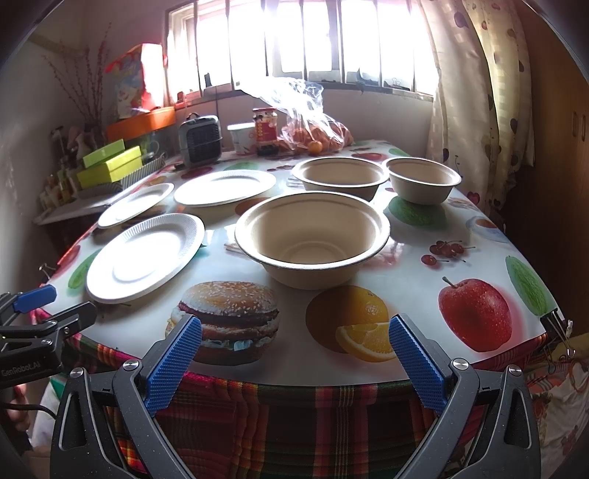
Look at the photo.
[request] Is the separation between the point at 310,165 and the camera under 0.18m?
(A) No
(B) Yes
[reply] (A)
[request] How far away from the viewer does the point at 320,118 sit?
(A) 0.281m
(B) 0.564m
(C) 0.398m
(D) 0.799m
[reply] (B)
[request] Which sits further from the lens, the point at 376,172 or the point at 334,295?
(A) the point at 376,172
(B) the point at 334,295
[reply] (A)
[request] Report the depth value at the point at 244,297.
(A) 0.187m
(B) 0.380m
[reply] (A)
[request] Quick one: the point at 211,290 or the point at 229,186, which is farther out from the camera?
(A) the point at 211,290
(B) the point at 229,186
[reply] (B)
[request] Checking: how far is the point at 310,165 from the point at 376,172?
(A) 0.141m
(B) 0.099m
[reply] (B)
